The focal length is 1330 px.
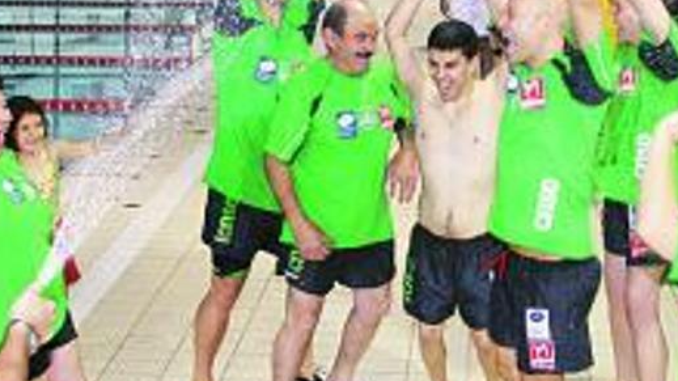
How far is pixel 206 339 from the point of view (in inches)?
171

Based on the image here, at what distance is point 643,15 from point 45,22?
10.5 metres

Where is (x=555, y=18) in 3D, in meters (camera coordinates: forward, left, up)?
(3.42, -0.56, 0.44)

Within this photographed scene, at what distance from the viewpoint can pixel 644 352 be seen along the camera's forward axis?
13.3 ft

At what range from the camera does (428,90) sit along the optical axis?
3.94 m

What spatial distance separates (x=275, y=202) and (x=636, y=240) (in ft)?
3.69

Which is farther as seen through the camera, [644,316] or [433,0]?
[433,0]

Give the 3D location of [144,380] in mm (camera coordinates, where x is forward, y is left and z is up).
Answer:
(4687, 679, -663)

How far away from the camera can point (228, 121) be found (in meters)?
4.18

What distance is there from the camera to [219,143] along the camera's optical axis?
13.7ft

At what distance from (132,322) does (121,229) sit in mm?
1254

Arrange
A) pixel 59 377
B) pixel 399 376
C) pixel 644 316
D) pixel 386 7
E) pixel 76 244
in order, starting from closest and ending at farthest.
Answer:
1. pixel 59 377
2. pixel 644 316
3. pixel 399 376
4. pixel 76 244
5. pixel 386 7

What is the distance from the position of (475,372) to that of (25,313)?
2.67 m

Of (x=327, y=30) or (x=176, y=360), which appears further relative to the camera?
(x=176, y=360)

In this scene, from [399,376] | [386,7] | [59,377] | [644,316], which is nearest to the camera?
[59,377]

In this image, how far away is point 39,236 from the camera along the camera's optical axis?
10.6 feet

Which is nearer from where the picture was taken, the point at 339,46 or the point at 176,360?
the point at 339,46

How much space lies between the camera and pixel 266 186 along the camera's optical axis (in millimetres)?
4200

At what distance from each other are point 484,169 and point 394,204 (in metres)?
2.99

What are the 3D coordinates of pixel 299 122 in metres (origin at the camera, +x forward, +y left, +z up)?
(3.86, 0.12, 0.20)

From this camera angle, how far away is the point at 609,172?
4.13 metres

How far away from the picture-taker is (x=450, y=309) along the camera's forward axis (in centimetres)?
404

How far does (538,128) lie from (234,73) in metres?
1.17
